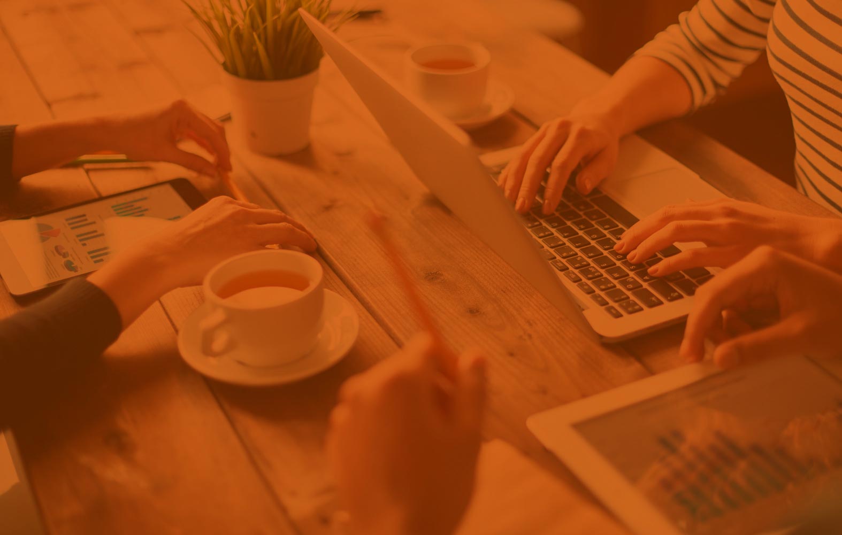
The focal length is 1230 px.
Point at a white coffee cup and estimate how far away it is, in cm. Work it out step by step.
Pixel: (263, 310)
Edge pixels: (201, 339), (322, 282)
Size in pixels = √((322 - 201)² + (339 - 282)²) = 134 px
Actual size ≈ 10.0 cm
Depth = focal length · actual size / size in pixels = 1230 · 10.0 / 134 = 91.8 cm
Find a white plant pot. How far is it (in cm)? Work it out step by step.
Pixel: (272, 112)
Edge pixels: (231, 100), (309, 123)
Size in pixels = √((309 - 231)² + (123 - 100)²) = 81 px
Actual size ≈ 8.2 cm
Depth = focal length · actual size / size in pixels = 1230 · 8.2 / 81 = 124.5 cm
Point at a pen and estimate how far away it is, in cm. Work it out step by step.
Pixel: (413, 294)
Edge pixels: (370, 212), (454, 376)
Size in pixels = √((454 - 370)² + (376 - 212)²) = 184 px
Actual size ≈ 12.1 cm
Depth = focal length · actual size / size in pixels = 1230 · 12.1 / 184 = 80.9 cm
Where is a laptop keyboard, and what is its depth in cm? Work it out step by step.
Pixel: (598, 257)
Edge pixels: (491, 170), (678, 300)
Size in pixels = √((678 - 491)² + (300 - 170)²) = 228 px
Actual size ≈ 19.6 cm
Depth = focal length · actual size / size in pixels = 1230 · 19.6 / 228 = 105.7 cm
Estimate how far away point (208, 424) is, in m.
0.914
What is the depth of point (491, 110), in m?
1.330
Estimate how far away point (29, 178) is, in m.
1.218
